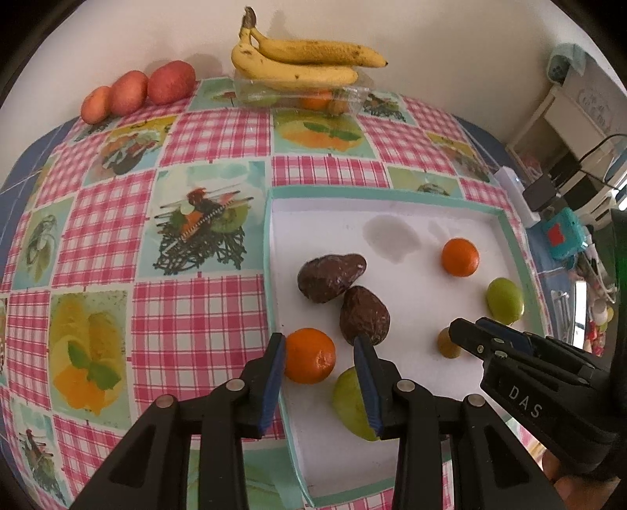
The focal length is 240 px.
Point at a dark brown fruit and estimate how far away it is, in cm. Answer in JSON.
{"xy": [327, 277], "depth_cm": 15.5}
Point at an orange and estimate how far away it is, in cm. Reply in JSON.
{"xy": [310, 351], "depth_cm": 13.4}
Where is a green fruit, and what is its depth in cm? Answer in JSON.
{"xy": [349, 406], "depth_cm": 12.5}
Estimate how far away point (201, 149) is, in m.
0.207
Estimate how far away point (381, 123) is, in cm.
29.2
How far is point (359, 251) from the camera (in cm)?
19.8
